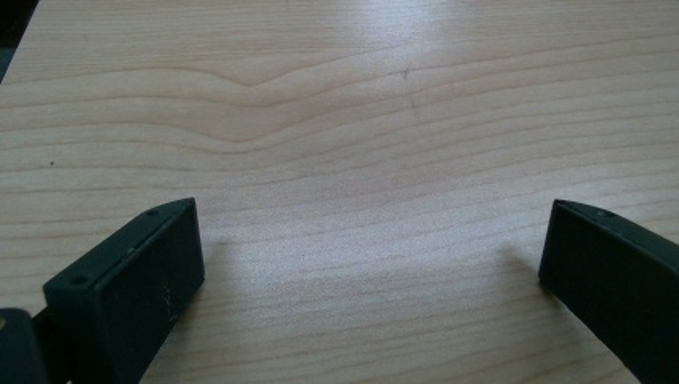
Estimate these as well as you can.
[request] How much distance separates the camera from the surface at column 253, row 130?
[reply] 12.4 cm
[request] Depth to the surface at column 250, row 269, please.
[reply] 10.2 cm
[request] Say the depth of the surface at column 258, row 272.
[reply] 10.2 cm
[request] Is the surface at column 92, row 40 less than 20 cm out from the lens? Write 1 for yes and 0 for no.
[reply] 1
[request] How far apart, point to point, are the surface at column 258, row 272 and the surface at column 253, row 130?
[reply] 5.1 cm
